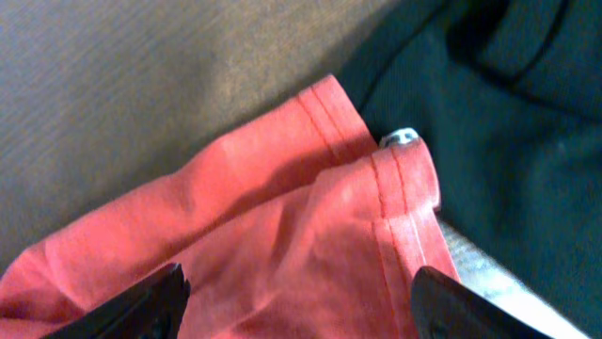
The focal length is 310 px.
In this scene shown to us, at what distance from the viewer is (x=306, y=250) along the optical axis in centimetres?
10.4

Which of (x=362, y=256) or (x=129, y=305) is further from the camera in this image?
(x=362, y=256)

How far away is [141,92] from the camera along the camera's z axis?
15.0cm

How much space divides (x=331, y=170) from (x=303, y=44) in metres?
0.07

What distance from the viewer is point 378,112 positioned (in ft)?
0.36

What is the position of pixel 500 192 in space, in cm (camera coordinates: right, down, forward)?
(7.1, 0.8, 10.7)

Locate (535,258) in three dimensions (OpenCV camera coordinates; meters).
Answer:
(0.083, 0.031, 0.106)

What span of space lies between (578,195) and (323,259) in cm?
9.0

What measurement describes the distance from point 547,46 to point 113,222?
6.68 inches

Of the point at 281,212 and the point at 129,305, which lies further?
the point at 281,212

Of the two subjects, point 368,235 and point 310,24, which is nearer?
point 368,235

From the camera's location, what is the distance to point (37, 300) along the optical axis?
13.6 centimetres

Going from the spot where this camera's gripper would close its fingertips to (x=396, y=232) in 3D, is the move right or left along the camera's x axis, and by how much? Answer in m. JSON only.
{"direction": "right", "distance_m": 0.031}

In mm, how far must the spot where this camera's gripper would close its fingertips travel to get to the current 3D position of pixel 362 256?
23

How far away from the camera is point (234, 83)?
0.14 metres

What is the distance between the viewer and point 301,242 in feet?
0.34

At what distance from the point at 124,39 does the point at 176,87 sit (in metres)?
0.04

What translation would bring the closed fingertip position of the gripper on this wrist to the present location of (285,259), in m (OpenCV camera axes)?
(-0.004, -0.004, 0.011)

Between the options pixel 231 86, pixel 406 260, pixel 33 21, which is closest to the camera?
pixel 406 260

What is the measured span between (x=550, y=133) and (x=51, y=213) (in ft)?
0.74

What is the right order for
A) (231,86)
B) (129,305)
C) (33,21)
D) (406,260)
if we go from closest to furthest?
(129,305) → (406,260) → (231,86) → (33,21)

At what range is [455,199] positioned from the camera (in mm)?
110

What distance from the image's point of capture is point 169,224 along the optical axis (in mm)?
119

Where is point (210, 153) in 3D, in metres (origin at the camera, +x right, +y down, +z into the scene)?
(-0.033, -0.006, 0.116)

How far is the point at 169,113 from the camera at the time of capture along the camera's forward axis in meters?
0.15

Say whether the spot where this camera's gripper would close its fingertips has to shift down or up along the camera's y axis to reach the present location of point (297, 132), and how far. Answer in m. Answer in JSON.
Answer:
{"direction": "up", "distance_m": 0.048}
